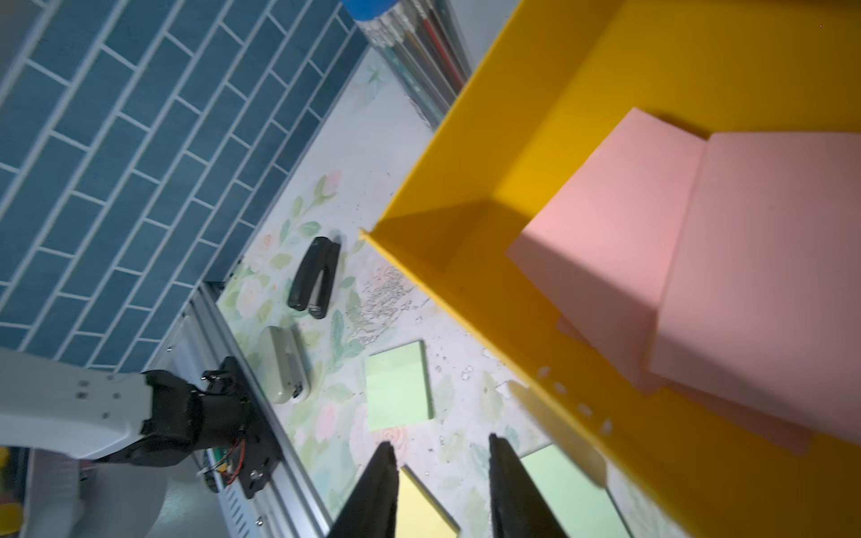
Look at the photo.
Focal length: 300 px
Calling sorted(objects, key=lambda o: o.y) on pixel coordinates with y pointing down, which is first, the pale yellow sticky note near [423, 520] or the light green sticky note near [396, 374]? the light green sticky note
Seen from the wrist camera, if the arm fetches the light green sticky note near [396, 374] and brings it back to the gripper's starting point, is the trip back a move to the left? no
